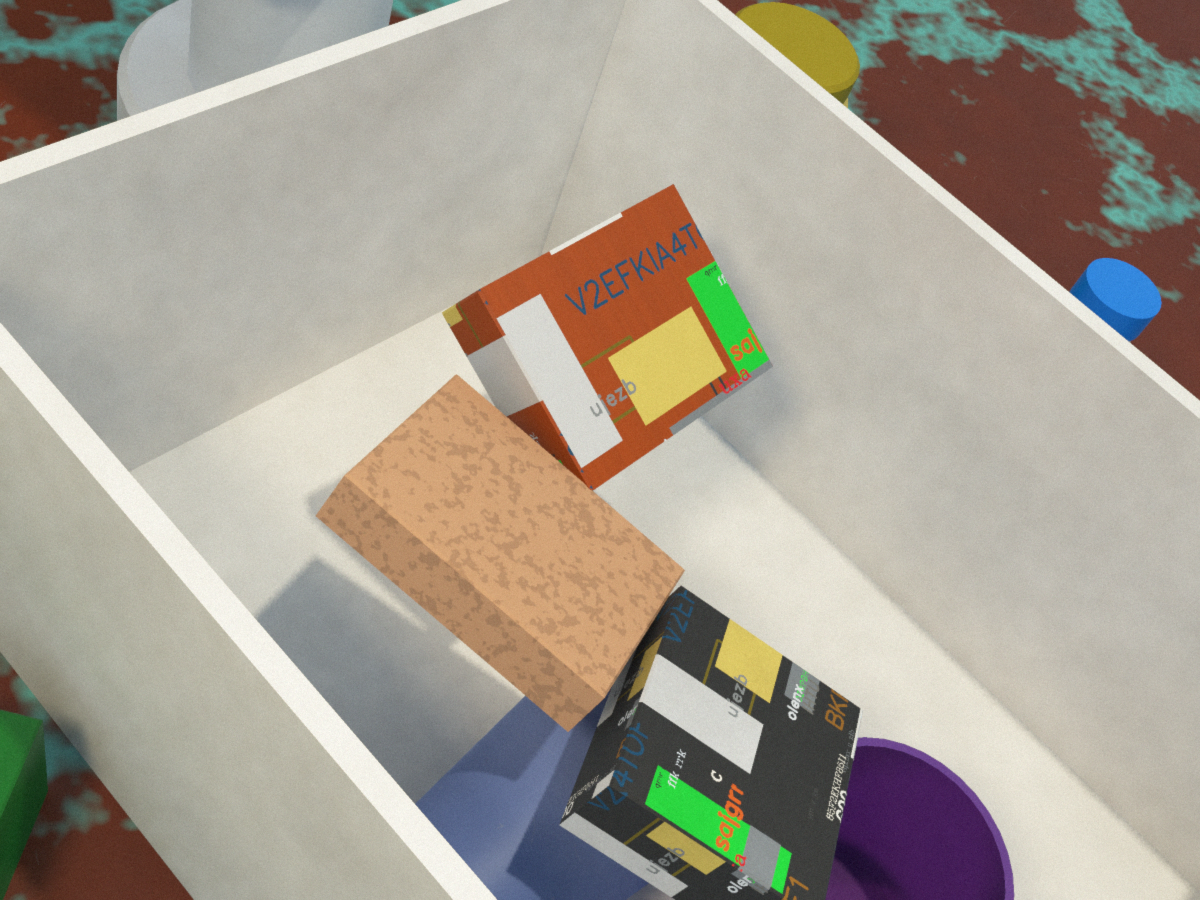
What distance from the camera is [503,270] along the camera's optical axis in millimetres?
646

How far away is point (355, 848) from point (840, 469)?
31.2cm

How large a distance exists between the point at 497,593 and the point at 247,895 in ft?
0.379

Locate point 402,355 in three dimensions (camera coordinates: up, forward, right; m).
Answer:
(0.040, 0.609, -0.084)

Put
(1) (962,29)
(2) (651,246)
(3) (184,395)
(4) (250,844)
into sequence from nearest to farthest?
(4) (250,844) → (2) (651,246) → (3) (184,395) → (1) (962,29)

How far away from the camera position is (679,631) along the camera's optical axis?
417mm

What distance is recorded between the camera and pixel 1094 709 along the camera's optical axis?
55.1 centimetres

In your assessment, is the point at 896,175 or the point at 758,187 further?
the point at 758,187

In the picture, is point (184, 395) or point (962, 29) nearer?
point (184, 395)

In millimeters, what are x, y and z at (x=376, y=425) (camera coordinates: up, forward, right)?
(10, 584, -91)

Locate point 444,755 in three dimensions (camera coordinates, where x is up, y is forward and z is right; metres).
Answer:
(-0.108, 0.505, -0.055)

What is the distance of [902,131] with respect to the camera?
810mm

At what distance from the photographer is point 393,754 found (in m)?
0.500

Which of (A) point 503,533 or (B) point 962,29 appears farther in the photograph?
(B) point 962,29

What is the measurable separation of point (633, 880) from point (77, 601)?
185 mm

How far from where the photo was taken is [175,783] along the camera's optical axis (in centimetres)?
41.1

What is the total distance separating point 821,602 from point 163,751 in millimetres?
284

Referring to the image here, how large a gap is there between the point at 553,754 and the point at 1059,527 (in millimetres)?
211

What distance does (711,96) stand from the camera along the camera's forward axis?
1.792ft

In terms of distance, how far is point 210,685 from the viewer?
0.351 metres

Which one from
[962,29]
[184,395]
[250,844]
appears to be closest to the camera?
[250,844]

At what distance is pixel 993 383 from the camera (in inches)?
20.24

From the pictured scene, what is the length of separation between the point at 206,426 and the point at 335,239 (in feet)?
0.304
